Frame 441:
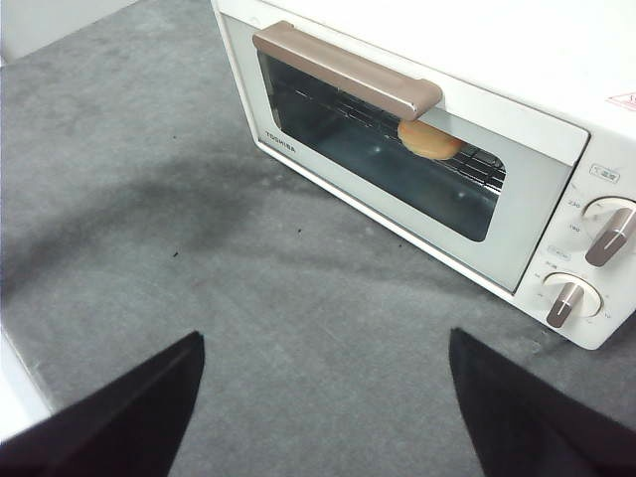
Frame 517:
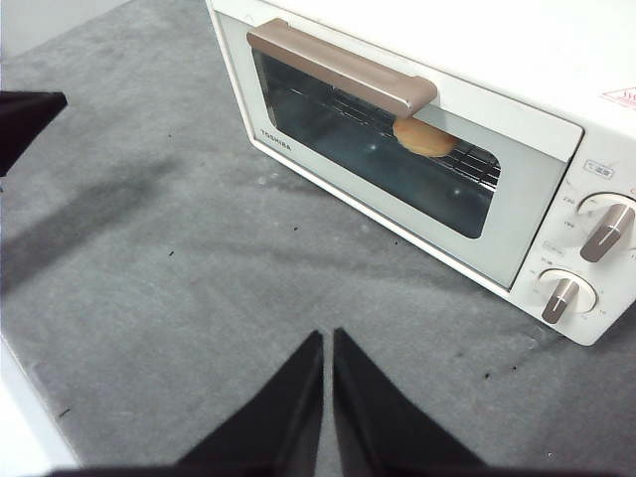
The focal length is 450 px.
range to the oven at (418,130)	315 mm.
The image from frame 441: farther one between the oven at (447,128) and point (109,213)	Point (109,213).
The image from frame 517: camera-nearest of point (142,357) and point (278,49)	Point (278,49).
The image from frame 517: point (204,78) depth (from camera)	604 mm.
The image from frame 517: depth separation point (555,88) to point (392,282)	176 mm.
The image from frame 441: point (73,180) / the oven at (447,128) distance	434 mm.
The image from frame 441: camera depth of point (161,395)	96 mm.
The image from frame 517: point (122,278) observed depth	427 mm.
